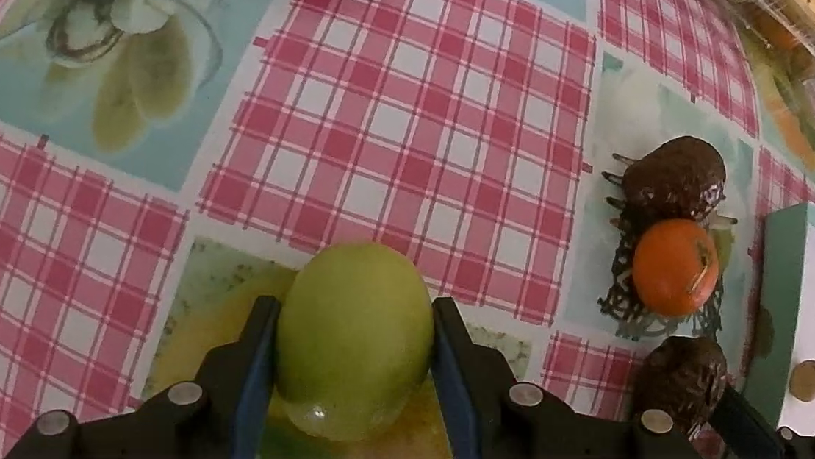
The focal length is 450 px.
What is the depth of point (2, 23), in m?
0.138
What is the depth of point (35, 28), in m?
0.139
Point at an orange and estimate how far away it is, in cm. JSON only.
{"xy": [677, 268], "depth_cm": 12.1}
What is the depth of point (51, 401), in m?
0.108
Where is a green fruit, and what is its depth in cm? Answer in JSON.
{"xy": [355, 331], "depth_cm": 9.6}
